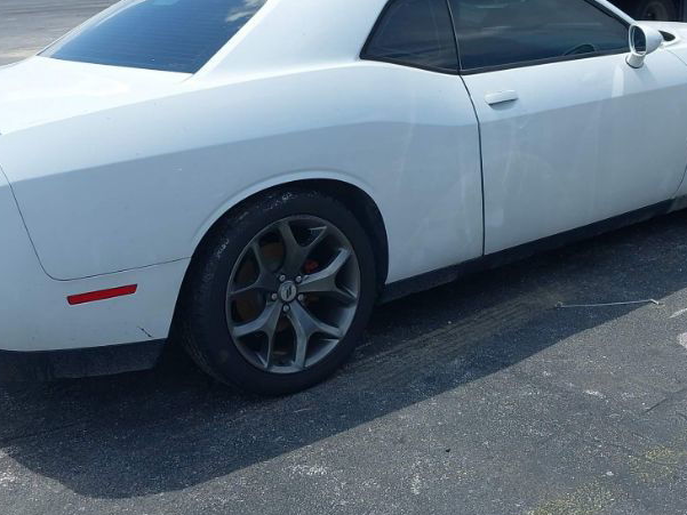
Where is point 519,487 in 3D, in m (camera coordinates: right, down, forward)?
(0.54, 0.70, 3.00)

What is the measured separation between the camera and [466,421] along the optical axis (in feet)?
11.2

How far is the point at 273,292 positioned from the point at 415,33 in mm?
1244

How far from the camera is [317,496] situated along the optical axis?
3021 mm

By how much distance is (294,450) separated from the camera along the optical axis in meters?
3.29

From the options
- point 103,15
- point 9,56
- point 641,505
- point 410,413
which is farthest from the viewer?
point 9,56

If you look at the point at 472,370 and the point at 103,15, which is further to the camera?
the point at 103,15

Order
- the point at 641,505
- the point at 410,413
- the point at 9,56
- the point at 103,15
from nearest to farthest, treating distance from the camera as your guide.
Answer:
the point at 641,505 → the point at 410,413 → the point at 103,15 → the point at 9,56

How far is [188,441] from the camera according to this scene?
11.1 ft

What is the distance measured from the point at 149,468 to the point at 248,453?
0.33 m

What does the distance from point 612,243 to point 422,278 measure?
5.34ft

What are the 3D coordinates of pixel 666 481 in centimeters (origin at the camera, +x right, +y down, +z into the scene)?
(98, 68, 297)

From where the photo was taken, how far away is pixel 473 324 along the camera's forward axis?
13.9 ft

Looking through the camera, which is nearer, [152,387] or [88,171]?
[88,171]

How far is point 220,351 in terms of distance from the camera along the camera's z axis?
342cm

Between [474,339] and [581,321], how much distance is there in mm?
493

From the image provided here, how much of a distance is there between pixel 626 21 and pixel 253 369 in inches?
100

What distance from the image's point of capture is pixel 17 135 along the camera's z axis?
303 cm

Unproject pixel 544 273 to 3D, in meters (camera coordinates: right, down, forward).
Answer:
(0.99, 0.08, 4.78)

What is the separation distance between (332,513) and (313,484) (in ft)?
0.57

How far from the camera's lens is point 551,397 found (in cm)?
354

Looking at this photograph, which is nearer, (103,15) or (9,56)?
(103,15)

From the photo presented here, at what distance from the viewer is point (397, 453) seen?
3230 millimetres
